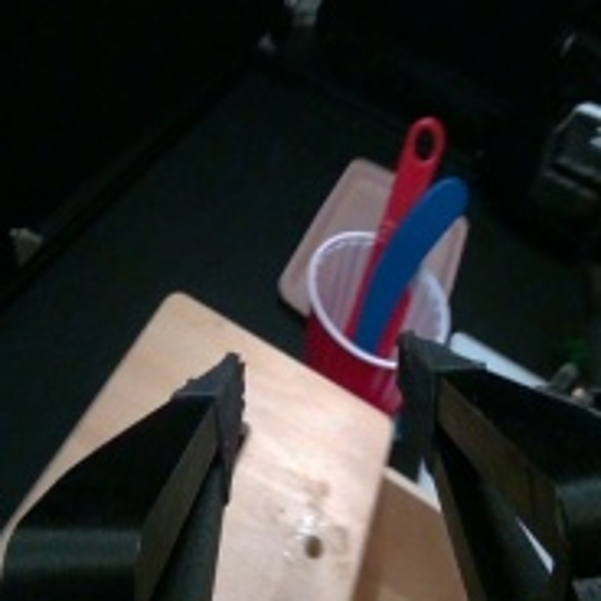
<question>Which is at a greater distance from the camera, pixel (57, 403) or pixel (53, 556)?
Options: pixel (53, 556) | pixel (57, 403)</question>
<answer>pixel (57, 403)</answer>
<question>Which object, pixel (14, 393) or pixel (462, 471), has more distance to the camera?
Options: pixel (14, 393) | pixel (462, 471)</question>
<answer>pixel (14, 393)</answer>
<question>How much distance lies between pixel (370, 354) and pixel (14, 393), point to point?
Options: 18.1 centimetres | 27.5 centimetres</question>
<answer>27.5 centimetres</answer>
